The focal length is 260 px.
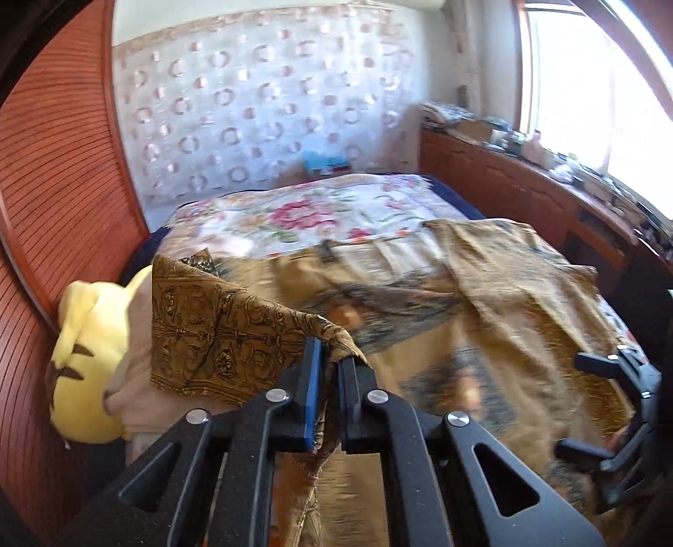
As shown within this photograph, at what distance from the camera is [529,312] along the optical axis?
25.4 cm

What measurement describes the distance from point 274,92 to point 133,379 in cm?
193.8

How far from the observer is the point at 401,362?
0.221 metres

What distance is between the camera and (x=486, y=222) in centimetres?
42.9

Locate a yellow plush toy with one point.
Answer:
(88, 362)

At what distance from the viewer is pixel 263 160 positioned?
176.4cm

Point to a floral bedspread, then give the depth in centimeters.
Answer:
(302,215), 101.5 centimeters

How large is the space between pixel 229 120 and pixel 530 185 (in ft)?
6.626

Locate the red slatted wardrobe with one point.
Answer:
[54,211]

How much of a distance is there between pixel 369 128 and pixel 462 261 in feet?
6.208

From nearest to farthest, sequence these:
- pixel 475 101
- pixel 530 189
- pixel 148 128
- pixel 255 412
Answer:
pixel 255 412, pixel 530 189, pixel 148 128, pixel 475 101

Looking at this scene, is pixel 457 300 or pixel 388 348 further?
pixel 457 300

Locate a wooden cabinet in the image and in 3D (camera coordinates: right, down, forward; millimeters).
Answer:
(526, 185), at (1156, -564, 1122)

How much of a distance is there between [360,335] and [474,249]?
24.9 cm

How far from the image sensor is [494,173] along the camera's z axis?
4.399ft

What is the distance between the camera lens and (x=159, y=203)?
1689 mm

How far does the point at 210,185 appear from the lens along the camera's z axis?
1.747 m

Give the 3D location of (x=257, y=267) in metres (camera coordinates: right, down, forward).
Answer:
(-0.089, -0.017, 0.309)

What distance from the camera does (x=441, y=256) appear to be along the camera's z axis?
344 mm

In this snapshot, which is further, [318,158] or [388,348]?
[318,158]

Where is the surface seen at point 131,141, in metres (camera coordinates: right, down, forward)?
(-1.497, -1.053, 1.295)
